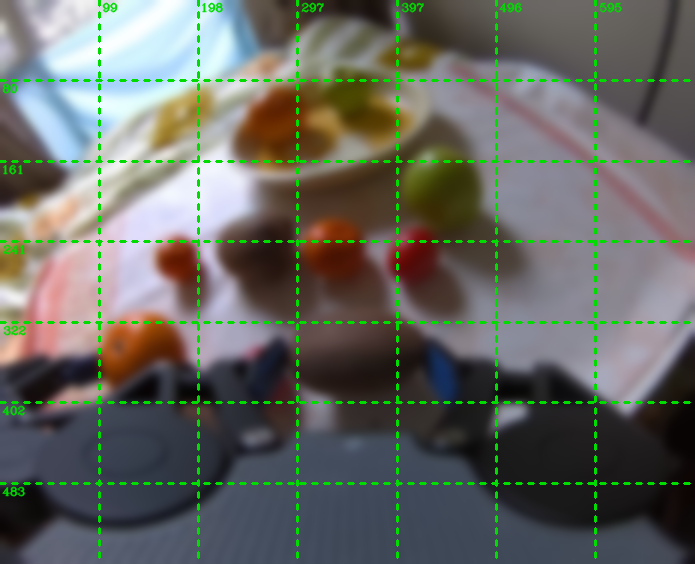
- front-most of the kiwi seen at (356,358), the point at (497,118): the kiwi seen at (356,358)
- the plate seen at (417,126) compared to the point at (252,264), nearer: the point at (252,264)
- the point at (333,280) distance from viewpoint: 21.4 centimeters
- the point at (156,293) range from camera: 24.4 centimeters
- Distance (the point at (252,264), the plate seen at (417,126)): 16.3 centimeters
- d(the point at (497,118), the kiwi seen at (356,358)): 29.0 centimeters
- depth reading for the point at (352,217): 24.3 centimeters
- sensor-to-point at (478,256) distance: 20.2 centimeters
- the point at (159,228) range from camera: 29.6 centimeters
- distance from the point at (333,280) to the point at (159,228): 21.3 centimeters
